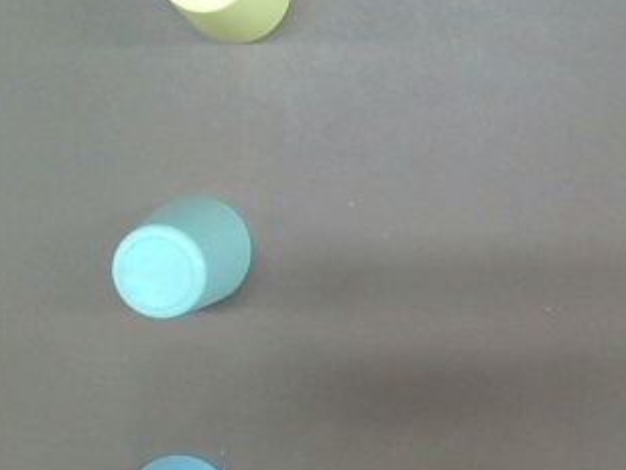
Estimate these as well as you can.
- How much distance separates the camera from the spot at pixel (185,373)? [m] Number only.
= 0.574
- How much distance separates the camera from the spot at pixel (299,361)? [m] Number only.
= 0.561
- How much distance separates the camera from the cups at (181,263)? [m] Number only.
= 0.473
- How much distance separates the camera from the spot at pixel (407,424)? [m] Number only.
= 0.557
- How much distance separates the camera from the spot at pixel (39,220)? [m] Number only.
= 0.572
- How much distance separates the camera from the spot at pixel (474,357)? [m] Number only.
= 0.543
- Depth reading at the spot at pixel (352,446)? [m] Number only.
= 0.565
